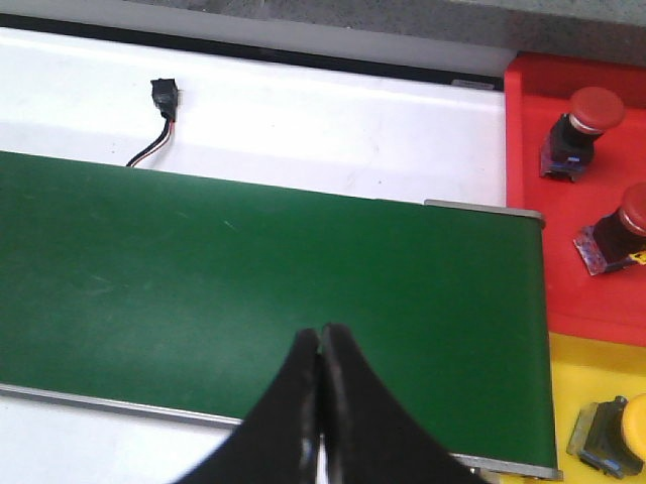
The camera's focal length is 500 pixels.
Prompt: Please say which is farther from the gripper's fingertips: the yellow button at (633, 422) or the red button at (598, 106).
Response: The red button.

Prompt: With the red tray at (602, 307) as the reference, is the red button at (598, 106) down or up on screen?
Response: Up.

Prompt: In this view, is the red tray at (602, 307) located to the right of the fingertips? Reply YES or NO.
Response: YES.

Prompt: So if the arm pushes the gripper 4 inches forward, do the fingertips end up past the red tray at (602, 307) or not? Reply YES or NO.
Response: NO.

